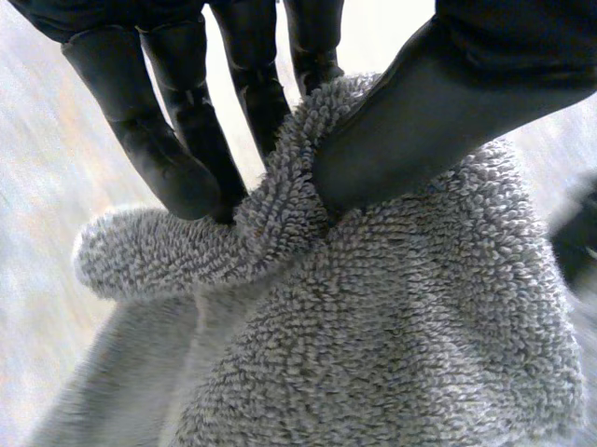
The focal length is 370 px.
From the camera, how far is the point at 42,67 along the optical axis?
1.957ft

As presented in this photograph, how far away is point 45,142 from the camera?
0.59 meters

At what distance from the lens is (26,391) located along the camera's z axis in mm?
557

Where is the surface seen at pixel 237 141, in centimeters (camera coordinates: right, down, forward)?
(-10.6, -14.7, 62.8)

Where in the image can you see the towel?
(392, 326)

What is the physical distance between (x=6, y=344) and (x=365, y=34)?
2.530 feet

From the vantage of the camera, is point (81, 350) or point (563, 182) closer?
point (81, 350)

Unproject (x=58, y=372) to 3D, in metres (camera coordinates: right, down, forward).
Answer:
(-0.378, 0.230, 0.569)

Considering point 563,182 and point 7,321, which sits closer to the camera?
point 7,321

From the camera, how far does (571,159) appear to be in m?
0.70

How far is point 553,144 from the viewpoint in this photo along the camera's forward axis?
694 millimetres

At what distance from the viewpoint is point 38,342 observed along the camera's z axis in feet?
1.86

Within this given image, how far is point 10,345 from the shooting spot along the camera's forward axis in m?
0.56

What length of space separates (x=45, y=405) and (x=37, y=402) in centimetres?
1.2

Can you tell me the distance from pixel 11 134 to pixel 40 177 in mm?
80

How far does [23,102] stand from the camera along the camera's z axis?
0.59 metres

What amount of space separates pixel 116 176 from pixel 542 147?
778 mm
